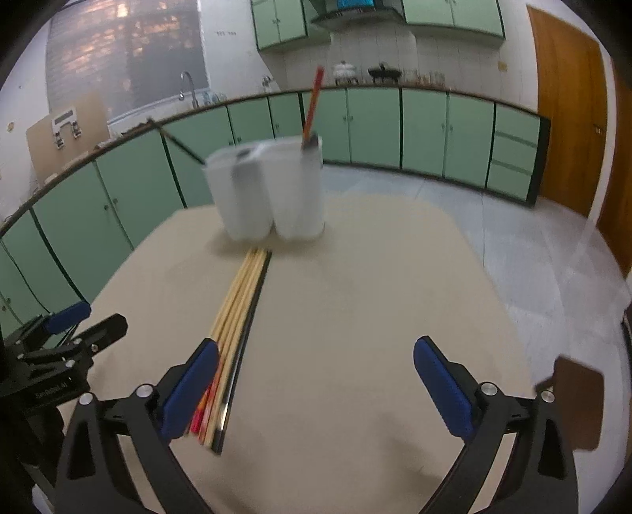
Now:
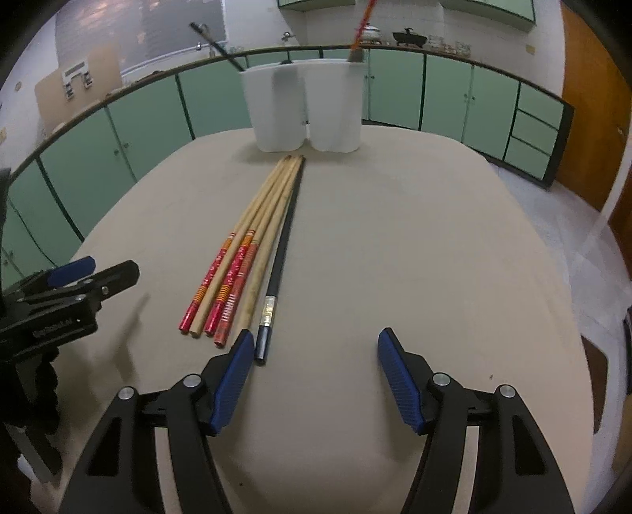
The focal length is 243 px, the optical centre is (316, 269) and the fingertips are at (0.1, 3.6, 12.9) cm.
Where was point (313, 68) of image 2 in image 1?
[269, 162]
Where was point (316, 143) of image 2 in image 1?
[281, 231]
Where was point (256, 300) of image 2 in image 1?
[223, 411]
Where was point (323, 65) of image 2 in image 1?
[278, 159]
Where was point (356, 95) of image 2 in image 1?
[312, 182]
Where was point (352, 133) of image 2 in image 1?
[314, 220]
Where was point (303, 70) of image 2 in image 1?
[260, 164]
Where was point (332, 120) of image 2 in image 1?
[293, 210]
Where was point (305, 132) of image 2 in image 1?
[271, 218]
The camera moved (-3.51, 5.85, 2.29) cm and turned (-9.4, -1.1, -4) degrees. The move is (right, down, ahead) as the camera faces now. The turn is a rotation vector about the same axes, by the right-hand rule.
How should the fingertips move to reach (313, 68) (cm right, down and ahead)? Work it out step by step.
In image 1: (269, 162)
Lens distortion: too large to triangulate
Estimated depth: about 19.5 cm
Right of the camera: about -0.3 cm
Down from the camera: about -21.6 cm
From the fingertips = (right, down, depth) - fingertips = (-0.3, -21.6, 19.5) - (0.1, 3.6, 12.9) = (-0.4, -25.2, 6.6) cm
Would the fingertips close on that exact spot? no
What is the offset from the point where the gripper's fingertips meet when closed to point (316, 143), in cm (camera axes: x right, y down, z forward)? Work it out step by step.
In image 1: (281, 231)
Lens distortion: too large to triangulate
Estimated depth: about 28.4 cm
Right of the camera: about 0.0 cm
Down from the camera: about -16.2 cm
From the fingertips = (right, down, depth) - fingertips = (0.0, -16.2, 28.4) - (0.1, 3.6, 12.9) = (-0.1, -19.8, 15.5) cm
Would the fingertips close on that exact spot? no
